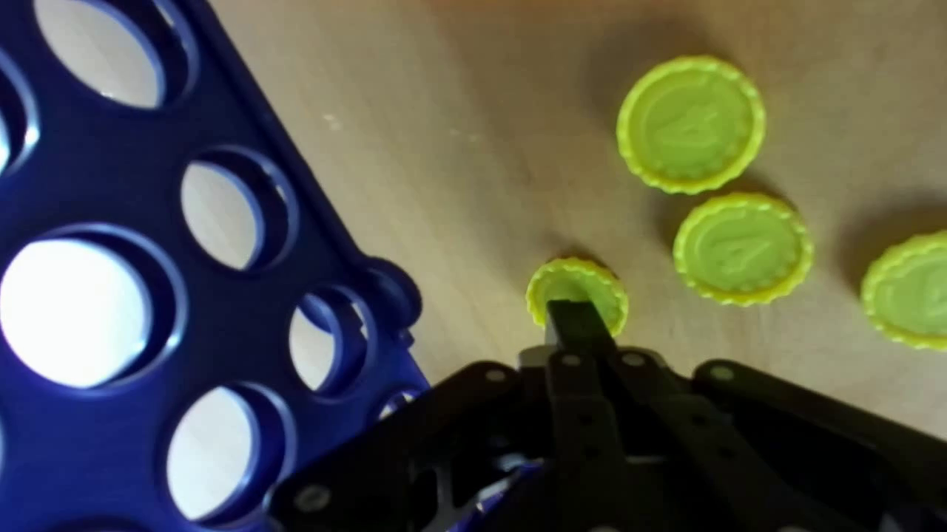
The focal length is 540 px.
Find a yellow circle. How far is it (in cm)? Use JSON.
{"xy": [692, 115], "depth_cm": 12.3}
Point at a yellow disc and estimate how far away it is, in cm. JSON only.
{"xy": [905, 279], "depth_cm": 12.7}
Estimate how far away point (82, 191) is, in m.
0.087
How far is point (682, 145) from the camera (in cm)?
12.7
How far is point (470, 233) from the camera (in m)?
0.174
